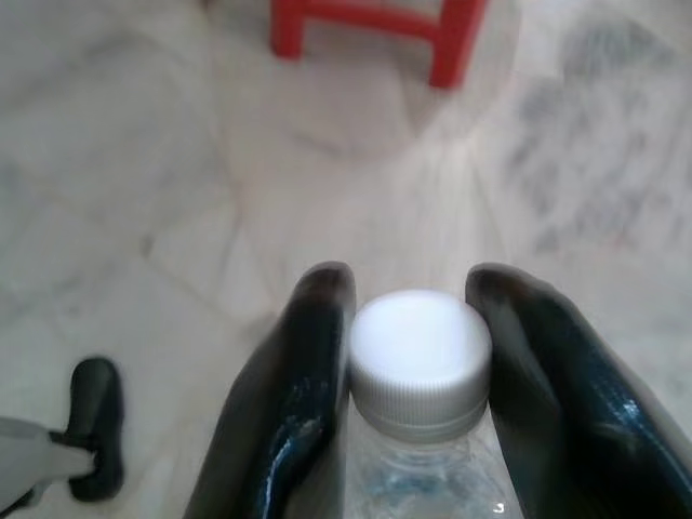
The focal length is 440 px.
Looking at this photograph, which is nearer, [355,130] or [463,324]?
[463,324]

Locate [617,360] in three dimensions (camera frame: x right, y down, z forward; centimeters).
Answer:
(4.0, 1.6, 6.4)

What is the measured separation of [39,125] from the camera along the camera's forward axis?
2.758 ft

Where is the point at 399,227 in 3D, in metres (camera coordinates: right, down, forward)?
(0.099, -0.046, 0.779)

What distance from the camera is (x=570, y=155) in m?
0.836

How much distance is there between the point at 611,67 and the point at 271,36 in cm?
68.9

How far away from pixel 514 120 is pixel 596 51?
0.247 metres

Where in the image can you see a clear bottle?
[421, 434]

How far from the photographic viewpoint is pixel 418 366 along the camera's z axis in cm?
7.5

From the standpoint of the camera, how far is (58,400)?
25.95 inches

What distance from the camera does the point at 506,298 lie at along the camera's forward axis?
3.01 inches

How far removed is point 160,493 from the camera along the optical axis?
0.625 meters

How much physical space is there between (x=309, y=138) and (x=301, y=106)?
7.2 cm

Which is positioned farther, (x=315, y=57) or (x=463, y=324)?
(x=315, y=57)

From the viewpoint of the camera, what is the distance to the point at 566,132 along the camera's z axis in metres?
0.848

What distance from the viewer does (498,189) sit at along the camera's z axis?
2.629 ft

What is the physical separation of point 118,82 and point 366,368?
0.961 metres

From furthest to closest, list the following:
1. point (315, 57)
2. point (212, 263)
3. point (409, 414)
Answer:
point (315, 57)
point (212, 263)
point (409, 414)
